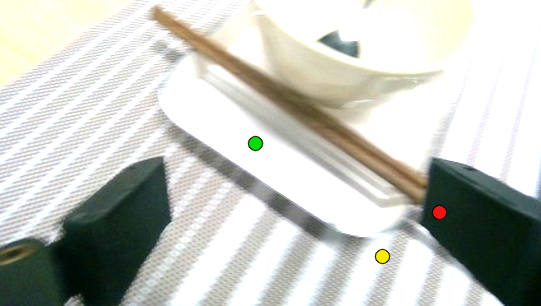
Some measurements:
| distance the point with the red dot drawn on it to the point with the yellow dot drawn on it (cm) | 7.7 |
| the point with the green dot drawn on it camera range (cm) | 16.4 |
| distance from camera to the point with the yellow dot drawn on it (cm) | 14.8 |
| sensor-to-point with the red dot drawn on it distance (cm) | 8.3 |
